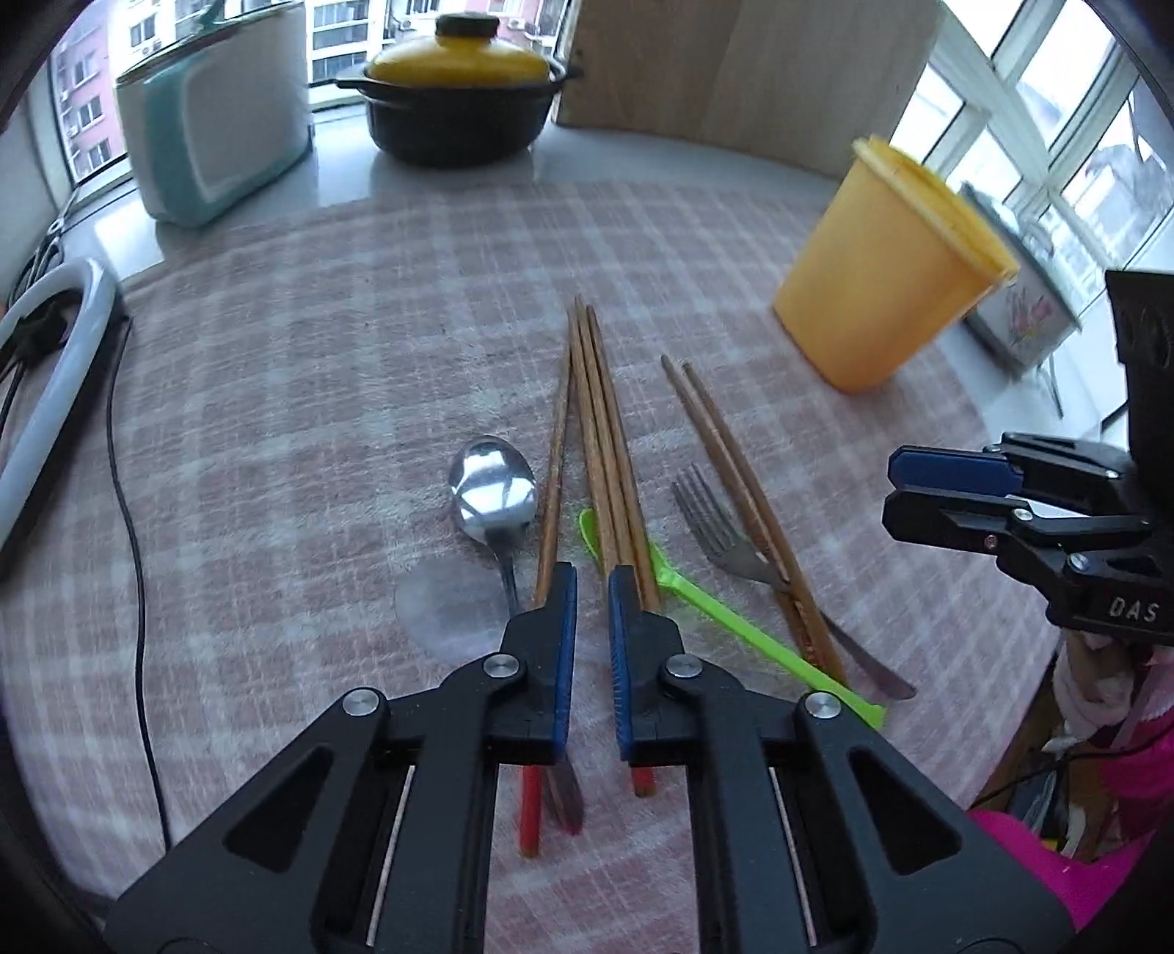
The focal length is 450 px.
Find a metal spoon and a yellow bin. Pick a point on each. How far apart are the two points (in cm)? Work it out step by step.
Metal spoon: pixel (491, 478), depth ≈ 18.1 cm
Yellow bin: pixel (899, 256), depth ≈ 17.7 cm
Gap in the image plane ≈ 23.3 cm
Depth gap = 18.1 − 17.7 = 0.4 cm
Distance = √(gap in the image plane² + depth gap²) = √(23.3² + 0.4²) = 23.3 cm
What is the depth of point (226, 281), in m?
0.19
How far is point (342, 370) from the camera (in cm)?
18.7
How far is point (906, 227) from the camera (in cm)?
16.3
